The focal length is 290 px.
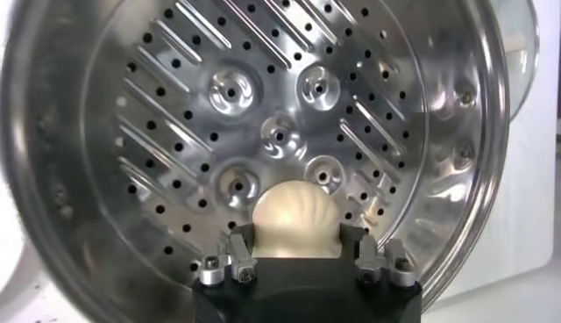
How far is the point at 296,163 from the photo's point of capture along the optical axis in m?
0.241

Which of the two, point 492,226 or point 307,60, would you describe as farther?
point 492,226

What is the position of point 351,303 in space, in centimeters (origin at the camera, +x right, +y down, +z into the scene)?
(3.0, 6.3, 12.8)

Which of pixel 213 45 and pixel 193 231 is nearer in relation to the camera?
pixel 213 45

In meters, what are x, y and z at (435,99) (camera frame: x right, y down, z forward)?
(0.129, -0.054, 0.244)

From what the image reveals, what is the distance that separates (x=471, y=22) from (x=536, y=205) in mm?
492

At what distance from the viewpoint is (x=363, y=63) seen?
24.3 centimetres

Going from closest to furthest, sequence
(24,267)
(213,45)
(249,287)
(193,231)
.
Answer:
(249,287) → (213,45) → (193,231) → (24,267)

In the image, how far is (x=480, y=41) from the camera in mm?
187

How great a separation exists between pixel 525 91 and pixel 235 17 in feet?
1.650

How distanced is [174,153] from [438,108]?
226 mm

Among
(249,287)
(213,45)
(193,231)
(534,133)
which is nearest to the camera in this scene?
(249,287)

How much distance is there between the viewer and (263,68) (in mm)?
224

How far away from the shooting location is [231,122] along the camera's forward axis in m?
0.245

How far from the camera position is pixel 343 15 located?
0.765 feet

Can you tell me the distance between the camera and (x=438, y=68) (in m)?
0.226

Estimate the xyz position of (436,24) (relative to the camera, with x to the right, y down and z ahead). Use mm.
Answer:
(129, -117, 241)

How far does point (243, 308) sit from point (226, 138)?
15.4 cm

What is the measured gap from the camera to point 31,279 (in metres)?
0.322

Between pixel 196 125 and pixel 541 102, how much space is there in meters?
0.566

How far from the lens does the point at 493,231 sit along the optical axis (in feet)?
1.618

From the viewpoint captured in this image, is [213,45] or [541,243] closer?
[213,45]

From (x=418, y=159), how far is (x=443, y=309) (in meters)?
0.347
